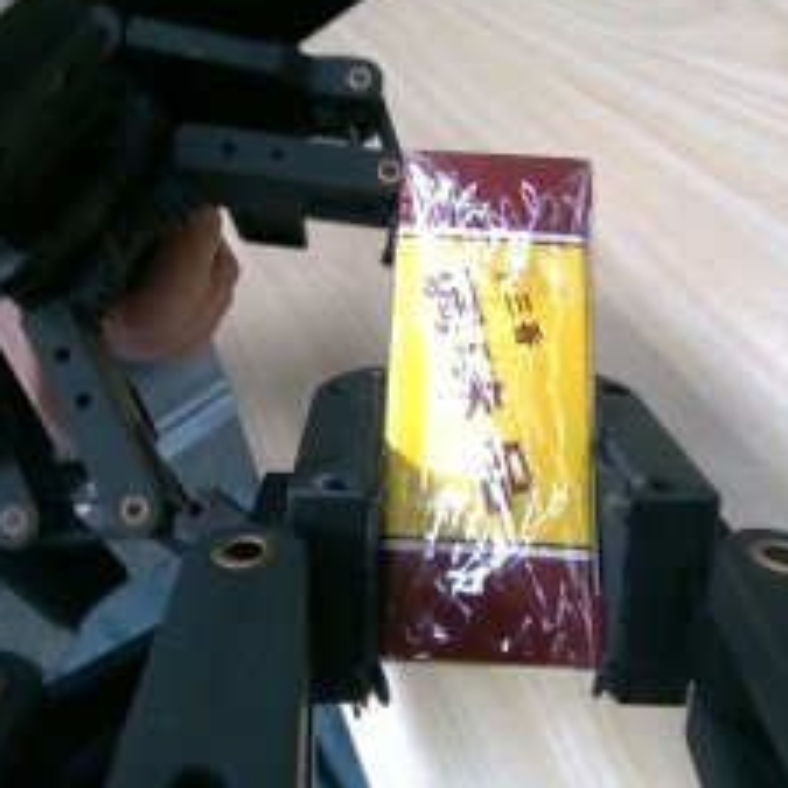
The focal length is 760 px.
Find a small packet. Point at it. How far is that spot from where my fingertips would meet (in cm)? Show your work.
Where the fingertips would meet: pixel (451, 415), depth ~ 11.2 cm
Small packet: pixel (488, 513), depth ~ 8.8 cm
Forward = object depth - fingertip depth = 8.8 - 11.2 = -2.4 cm
Right of the fingertips ~ 0.2 cm
Down from the fingertips ~ 1.0 cm
Distance = sqrt(forward**2 + right**2 + down**2) = sqrt((-2.4)**2 + 0.2**2 + 1.0**2) = 2.6 cm
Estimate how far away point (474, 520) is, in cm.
8.8
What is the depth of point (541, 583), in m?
0.086
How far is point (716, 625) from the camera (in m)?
0.073
